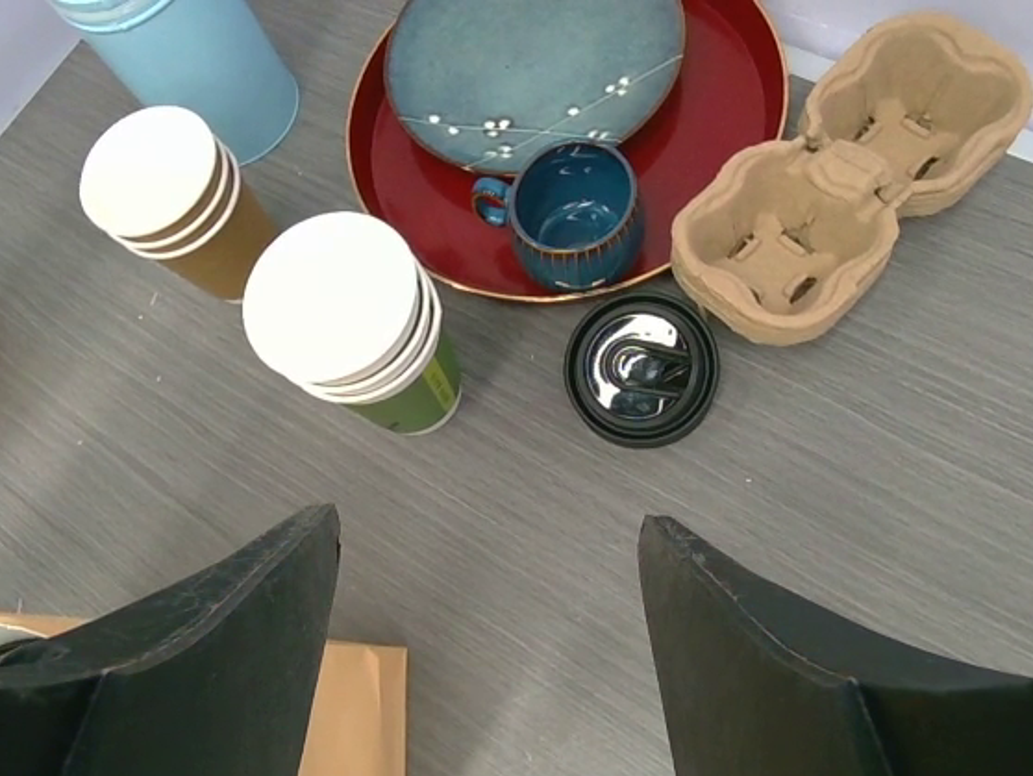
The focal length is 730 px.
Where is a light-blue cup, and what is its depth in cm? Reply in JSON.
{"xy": [202, 56], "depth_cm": 47.3}
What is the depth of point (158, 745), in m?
0.07
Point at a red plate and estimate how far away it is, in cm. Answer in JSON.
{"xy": [724, 106], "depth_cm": 49.2}
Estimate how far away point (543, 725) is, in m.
0.41
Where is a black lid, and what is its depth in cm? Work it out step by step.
Location: (641, 356)
Opposite edges: (641, 291), (641, 447)
Span in the image = 447 − 291 = 156 px
Real span ≈ 9.0 cm
Distance from the camera = focal length × real span ÷ span in the image = 730 × 9.0 ÷ 156 = 42.1 cm
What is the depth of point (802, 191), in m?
0.41
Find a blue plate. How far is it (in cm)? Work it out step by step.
Location: (493, 82)
Opposite edges: (387, 87), (671, 87)
Span in the image = 671 − 387 = 284 px
Real span ≈ 19.8 cm
Distance from the camera = focal length × real span ÷ span in the image = 730 × 19.8 ÷ 284 = 50.9 cm
